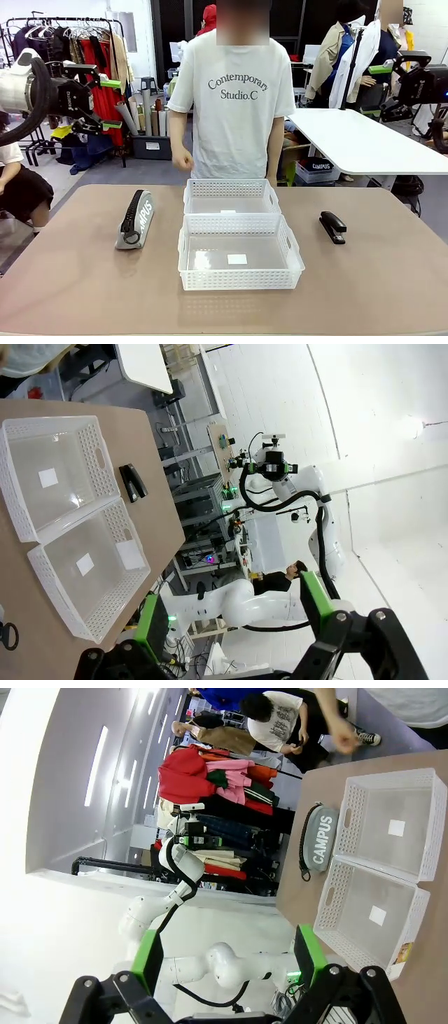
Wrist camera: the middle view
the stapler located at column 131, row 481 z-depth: 73.6 centimeters
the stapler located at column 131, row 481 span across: 5.6 centimeters
